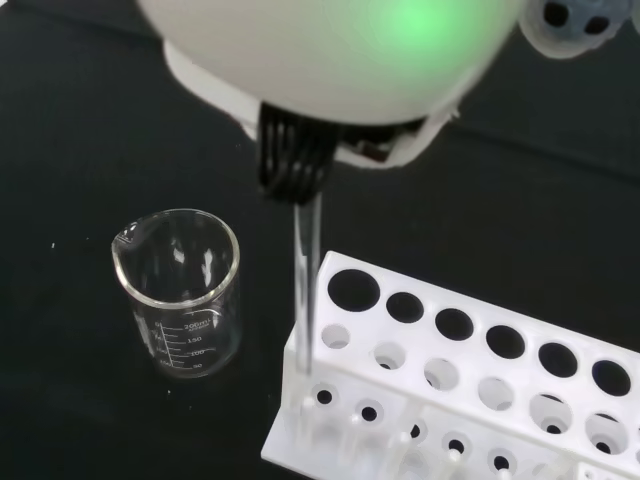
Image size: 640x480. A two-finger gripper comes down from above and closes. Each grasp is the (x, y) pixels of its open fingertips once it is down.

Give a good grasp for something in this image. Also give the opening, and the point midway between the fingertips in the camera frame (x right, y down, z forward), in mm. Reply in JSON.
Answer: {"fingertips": [[104, 301], [257, 268]], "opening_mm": 90, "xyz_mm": [-83, 26, 366]}

